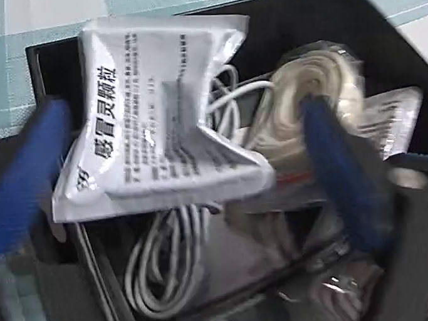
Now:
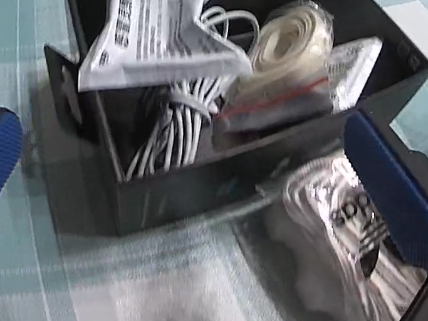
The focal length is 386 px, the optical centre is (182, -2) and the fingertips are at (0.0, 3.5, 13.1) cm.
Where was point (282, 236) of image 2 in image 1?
out of view
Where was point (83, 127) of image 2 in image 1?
[65, 247]
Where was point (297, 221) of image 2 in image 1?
out of view
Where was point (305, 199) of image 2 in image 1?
[337, 303]
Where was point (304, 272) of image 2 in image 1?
out of view
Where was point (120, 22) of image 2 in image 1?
[100, 121]
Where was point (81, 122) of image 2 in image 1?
[62, 241]
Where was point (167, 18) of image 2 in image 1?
[162, 110]
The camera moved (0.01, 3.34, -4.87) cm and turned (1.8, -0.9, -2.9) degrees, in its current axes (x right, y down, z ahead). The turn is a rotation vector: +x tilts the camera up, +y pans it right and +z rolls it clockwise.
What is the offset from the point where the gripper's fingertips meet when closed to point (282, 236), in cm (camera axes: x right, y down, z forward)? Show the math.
Match in image 1: out of view, so can't triangulate
Estimated depth ≈ 16.3 cm
Right of the camera ≈ 5.0 cm
Down from the camera ≈ 12.0 cm
Offset = (right, down, depth) − fingertips = (5.0, 12.0, 16.3) − (0.0, 3.5, 13.1) = (5.0, 8.5, 3.2) cm
Is that point where the fingertips would close? no
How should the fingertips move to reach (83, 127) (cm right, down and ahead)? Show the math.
Match in image 1: (65, 247)
Lens distortion: too large to triangulate
Estimated depth ≈ 15.9 cm
Right of the camera ≈ -4.3 cm
Down from the camera ≈ 5.7 cm
Offset = (right, down, depth) − fingertips = (-4.3, 5.7, 15.9) − (0.0, 3.5, 13.1) = (-4.3, 2.2, 2.8) cm
Is that point where the fingertips would close? no
